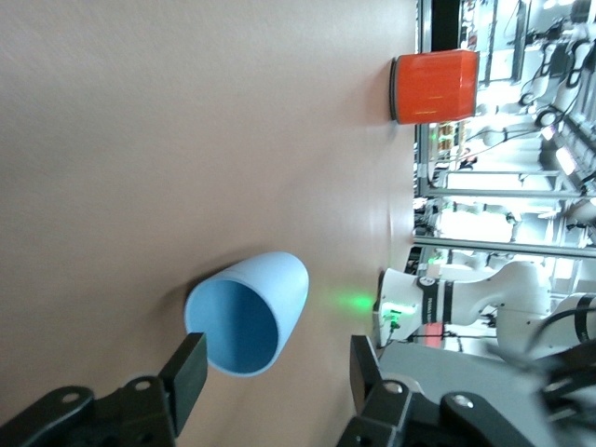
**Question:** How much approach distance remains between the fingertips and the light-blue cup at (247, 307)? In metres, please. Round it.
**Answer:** around 0.15 m

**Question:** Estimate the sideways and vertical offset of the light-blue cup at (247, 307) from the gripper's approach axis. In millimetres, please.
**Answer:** left 37 mm and down 22 mm

